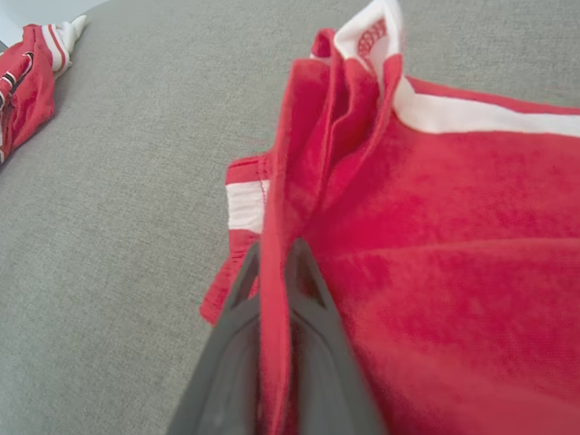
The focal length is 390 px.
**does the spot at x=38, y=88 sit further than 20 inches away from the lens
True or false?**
False.

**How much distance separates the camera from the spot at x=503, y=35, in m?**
Estimated at 0.202 metres.

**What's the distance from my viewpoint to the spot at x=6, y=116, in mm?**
The depth is 357 millimetres.

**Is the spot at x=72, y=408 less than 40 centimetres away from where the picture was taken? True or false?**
True.

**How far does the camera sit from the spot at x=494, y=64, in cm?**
Around 19.4 centimetres.

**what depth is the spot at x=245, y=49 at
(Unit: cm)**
Close to 28.8 centimetres.

